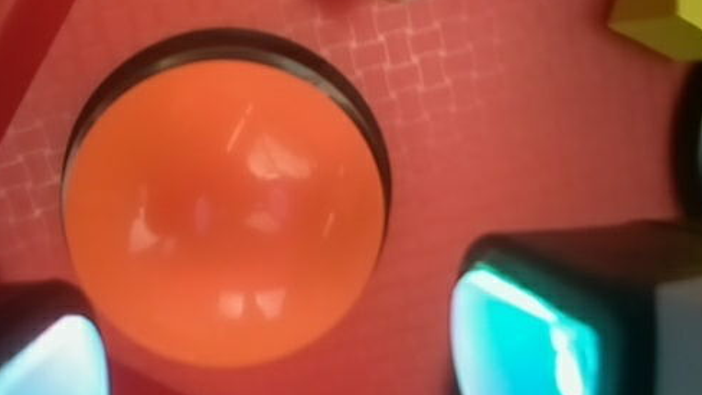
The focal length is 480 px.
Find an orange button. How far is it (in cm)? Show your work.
Position in the image: (227, 198)
Endpoints: (74, 263), (375, 163)
Size in the image = √((375 − 74)² + (263 − 163)²) = 317 px
Real size ≈ 6.8 cm
Distance from the camera = focal length × real size / size in the image = 480 × 6.8 / 317 = 10.3 cm
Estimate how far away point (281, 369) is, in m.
0.145
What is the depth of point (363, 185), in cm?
10.3
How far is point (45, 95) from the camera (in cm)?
12.8
